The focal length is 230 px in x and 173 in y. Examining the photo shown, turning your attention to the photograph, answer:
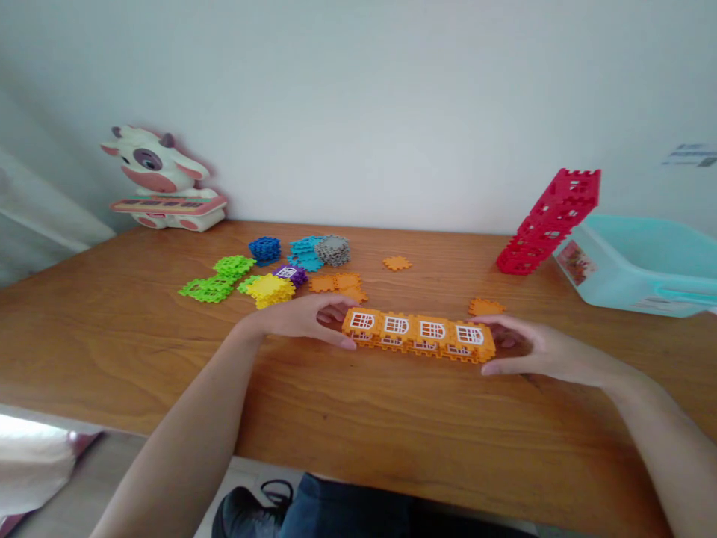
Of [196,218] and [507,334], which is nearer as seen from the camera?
[507,334]

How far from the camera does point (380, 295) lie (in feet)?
1.446

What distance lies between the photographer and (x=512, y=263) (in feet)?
1.542

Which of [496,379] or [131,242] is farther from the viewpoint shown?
[131,242]

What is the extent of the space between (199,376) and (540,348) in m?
0.375

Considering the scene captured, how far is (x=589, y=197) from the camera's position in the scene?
13.57 inches

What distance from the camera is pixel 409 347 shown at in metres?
0.347

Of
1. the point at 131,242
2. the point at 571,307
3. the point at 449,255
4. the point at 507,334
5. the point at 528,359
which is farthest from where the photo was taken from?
the point at 131,242

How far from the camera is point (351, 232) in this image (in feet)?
2.131

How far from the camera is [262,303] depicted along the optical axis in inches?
14.65

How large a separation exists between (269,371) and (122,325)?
28.6cm

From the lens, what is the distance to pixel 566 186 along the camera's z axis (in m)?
0.354

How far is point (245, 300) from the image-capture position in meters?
0.434

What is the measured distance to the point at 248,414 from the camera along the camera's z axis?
0.916 ft

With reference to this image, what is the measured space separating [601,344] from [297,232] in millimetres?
676

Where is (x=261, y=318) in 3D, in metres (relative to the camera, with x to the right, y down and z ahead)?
(-0.119, 0.078, 0.283)

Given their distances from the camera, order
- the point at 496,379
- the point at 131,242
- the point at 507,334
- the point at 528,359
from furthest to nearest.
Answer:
the point at 131,242
the point at 507,334
the point at 496,379
the point at 528,359

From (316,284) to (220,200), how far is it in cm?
43.6

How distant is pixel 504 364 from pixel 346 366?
19.5 centimetres

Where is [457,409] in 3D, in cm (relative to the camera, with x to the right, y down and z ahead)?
(11.7, 21.9, 28.8)

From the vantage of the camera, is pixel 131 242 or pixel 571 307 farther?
pixel 131 242

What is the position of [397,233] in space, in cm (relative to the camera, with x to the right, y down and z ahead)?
(10.8, -13.2, 64.1)

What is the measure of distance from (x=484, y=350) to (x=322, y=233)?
1.695 ft
